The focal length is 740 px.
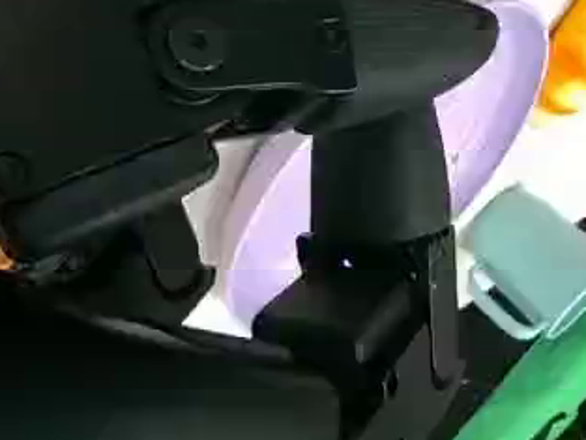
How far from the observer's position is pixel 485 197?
0.526 metres

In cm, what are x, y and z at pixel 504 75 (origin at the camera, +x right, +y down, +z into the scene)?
(10.9, -7.4, 36.8)

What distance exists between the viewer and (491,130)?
0.395 metres

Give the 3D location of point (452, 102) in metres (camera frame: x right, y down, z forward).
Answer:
(0.080, -0.060, 0.365)

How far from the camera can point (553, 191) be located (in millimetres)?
629

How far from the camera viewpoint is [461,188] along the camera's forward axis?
41.4cm

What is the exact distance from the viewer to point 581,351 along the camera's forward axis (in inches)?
40.90

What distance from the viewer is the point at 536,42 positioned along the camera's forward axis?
0.344m

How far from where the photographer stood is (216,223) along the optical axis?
307mm

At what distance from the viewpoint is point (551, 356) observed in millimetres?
1021

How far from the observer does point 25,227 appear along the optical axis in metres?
0.070
